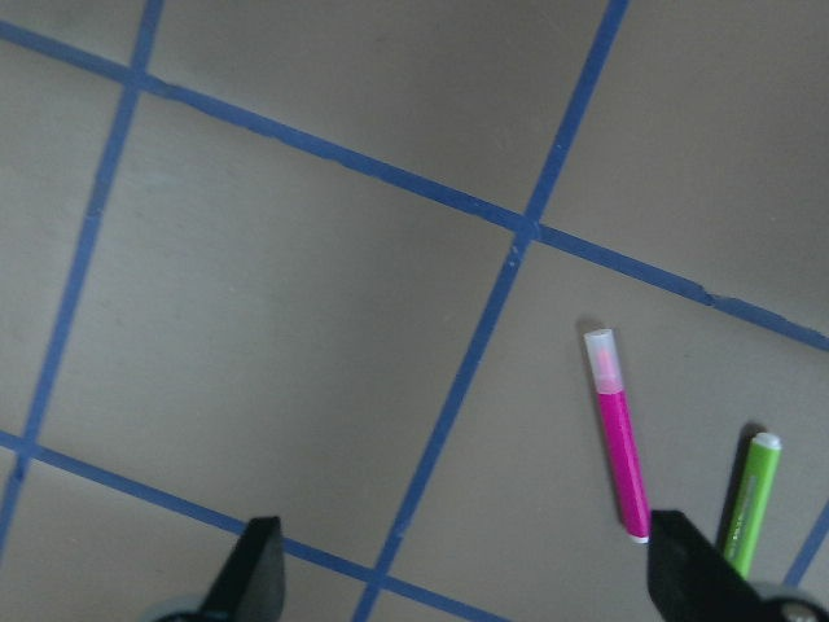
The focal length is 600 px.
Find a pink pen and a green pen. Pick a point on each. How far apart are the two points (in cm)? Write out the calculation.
Pink pen: pixel (600, 342), depth ~ 34.8 cm
Green pen: pixel (764, 447), depth ~ 34.6 cm
Difference in the image plane ~ 11.2 cm
Depth difference = 34.8 - 34.6 = 0.2 cm
Total distance = sqrt(difference in the image plane**2 + depth difference**2) = sqrt(11.2**2 + 0.2**2) = 11.2 cm
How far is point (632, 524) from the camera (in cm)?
36.1
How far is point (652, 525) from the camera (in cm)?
14.1
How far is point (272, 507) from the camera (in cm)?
38.2
